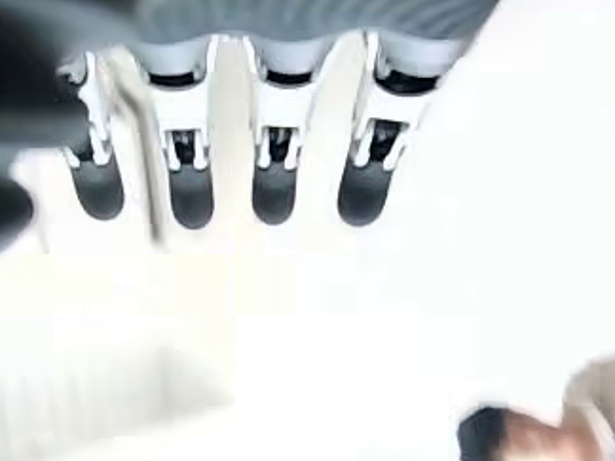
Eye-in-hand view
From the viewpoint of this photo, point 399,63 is 15cm away.
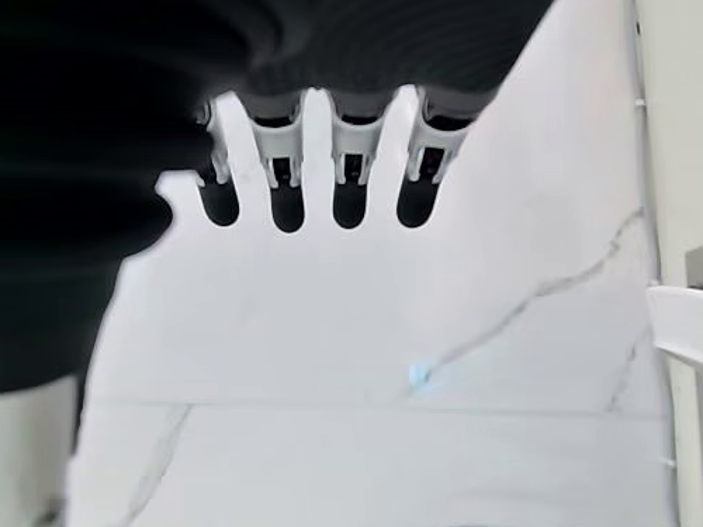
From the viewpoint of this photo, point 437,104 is 11cm away.
